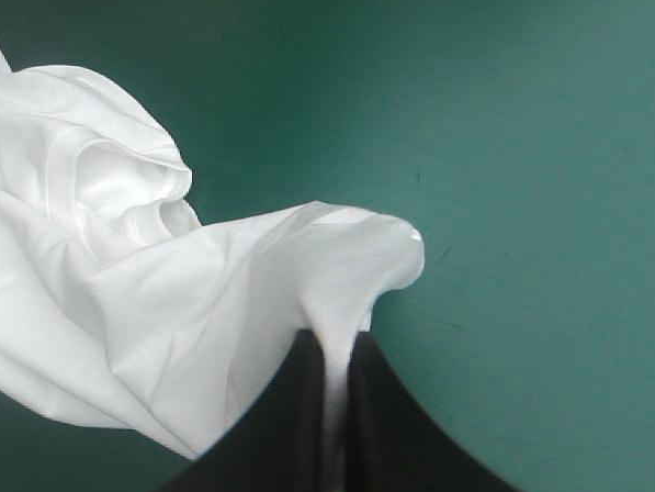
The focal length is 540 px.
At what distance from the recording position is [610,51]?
0.360 m

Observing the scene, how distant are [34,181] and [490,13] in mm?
310

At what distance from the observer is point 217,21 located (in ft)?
1.264

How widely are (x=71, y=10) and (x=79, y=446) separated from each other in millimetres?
302

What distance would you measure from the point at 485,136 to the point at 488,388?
0.159 m

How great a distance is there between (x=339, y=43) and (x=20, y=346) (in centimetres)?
27.1

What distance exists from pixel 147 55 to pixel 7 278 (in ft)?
0.607

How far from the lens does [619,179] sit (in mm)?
344

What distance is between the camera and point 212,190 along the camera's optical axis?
36.2cm

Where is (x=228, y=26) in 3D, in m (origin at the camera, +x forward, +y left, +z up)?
(0.384, 0.070, 0.156)

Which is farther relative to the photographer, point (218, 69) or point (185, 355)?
point (218, 69)

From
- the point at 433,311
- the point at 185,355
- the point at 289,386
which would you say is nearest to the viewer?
the point at 289,386

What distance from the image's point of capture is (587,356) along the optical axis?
1.072ft

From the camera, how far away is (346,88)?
36.8cm

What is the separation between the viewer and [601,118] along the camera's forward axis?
35.2 cm

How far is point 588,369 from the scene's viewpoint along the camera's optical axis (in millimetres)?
326

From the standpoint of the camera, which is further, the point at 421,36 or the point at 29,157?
the point at 421,36

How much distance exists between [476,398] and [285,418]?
26.9cm

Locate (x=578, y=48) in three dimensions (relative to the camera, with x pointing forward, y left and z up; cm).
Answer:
(36.2, -16.8, 13.2)

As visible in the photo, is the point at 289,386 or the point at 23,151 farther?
the point at 23,151

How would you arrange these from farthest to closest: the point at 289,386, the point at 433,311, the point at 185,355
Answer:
the point at 433,311 > the point at 185,355 > the point at 289,386

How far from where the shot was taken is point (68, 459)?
0.339 metres

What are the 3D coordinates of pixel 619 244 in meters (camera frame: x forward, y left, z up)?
(0.338, -0.180, 0.001)
